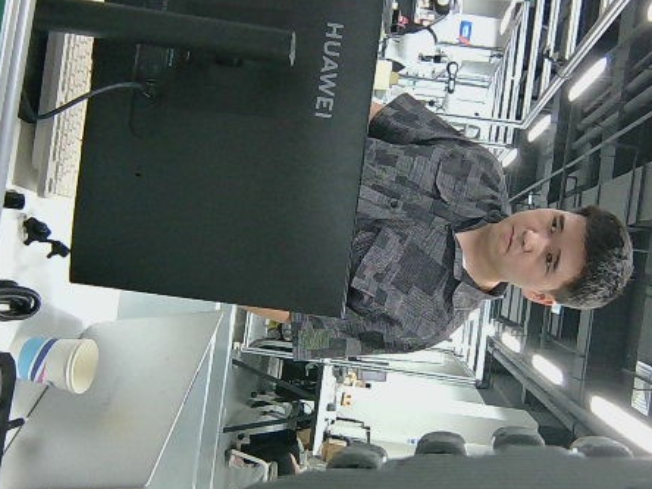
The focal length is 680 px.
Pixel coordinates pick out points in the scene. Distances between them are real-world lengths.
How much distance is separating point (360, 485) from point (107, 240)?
76.5cm

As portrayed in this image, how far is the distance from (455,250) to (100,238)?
1.893 ft

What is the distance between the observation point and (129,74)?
0.803 metres

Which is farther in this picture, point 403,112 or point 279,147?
point 403,112

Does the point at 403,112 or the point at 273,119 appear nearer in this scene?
the point at 273,119

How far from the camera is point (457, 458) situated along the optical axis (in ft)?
0.361

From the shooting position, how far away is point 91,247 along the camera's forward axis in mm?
824

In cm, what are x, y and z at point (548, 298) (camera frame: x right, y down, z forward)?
(36.2, 8.8, 108.2)

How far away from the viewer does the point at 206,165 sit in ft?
2.602

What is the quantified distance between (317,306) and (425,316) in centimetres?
39.8

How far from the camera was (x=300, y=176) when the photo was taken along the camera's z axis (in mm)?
777

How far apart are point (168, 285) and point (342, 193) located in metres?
0.233

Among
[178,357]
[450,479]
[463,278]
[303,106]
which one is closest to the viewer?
[450,479]

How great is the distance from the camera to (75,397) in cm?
91.1

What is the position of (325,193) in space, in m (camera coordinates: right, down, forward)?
(0.000, -0.058, 0.775)

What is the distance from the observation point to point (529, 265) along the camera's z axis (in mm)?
1052

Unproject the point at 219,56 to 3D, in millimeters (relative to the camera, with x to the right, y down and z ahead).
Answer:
(-116, -206, 772)

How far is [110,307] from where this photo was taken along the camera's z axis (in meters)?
1.052

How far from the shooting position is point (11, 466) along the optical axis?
87.0 centimetres

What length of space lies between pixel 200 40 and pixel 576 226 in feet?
2.076

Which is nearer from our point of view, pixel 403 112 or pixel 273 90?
pixel 273 90

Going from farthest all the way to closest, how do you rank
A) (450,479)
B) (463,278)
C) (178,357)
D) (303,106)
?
(463,278) → (178,357) → (303,106) → (450,479)

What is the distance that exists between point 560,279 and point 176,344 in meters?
0.583
